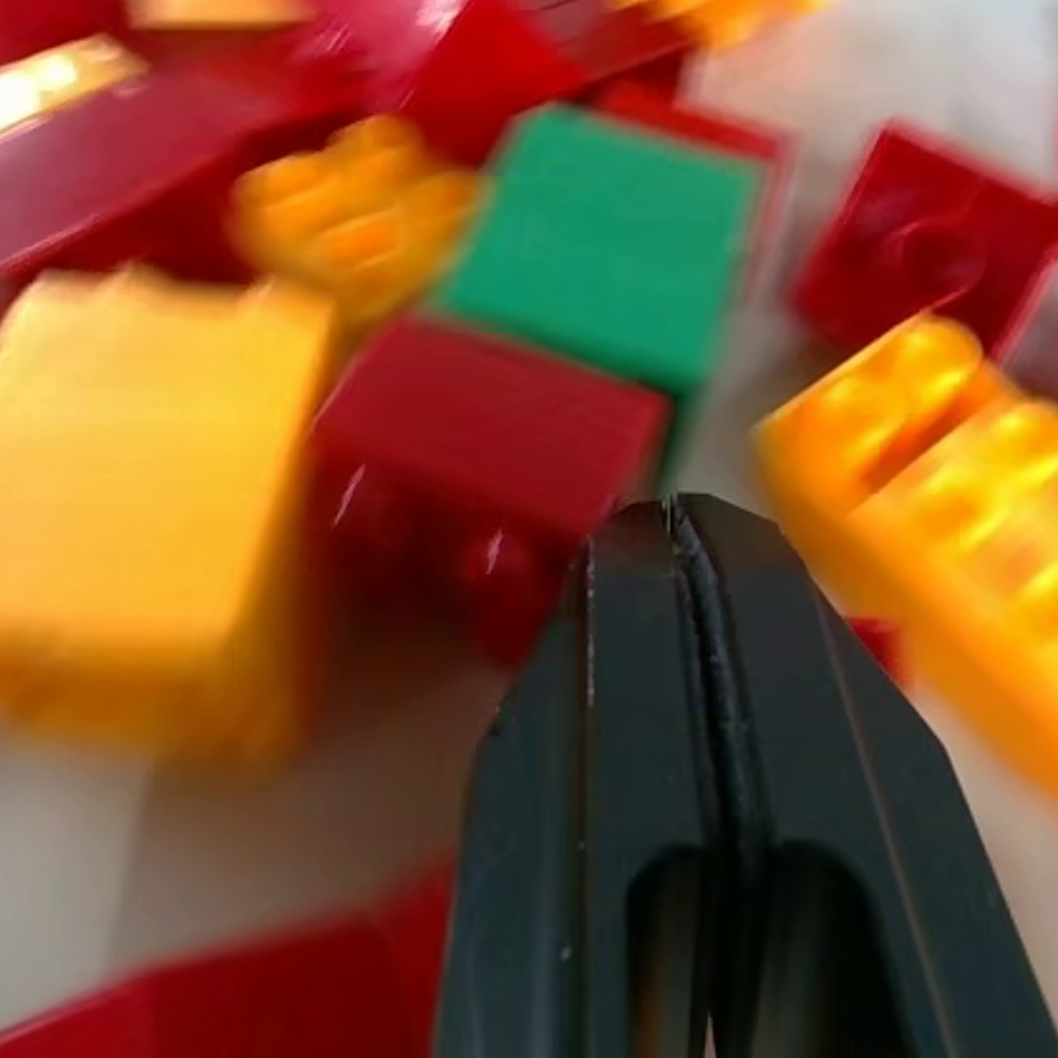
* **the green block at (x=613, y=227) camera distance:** 0.118 meters
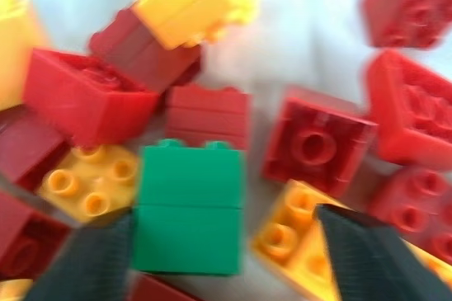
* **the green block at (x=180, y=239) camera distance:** 0.096 meters
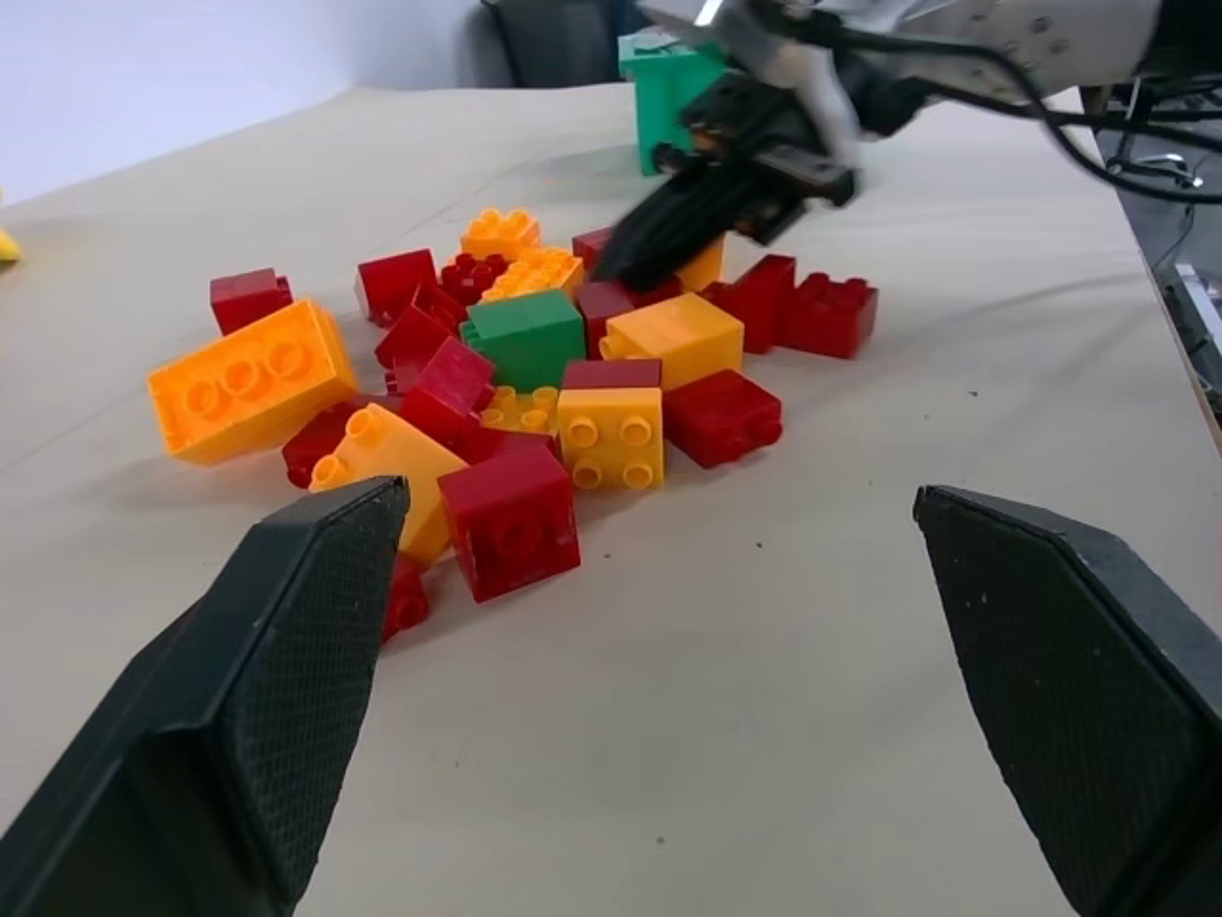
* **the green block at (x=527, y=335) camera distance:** 0.260 meters
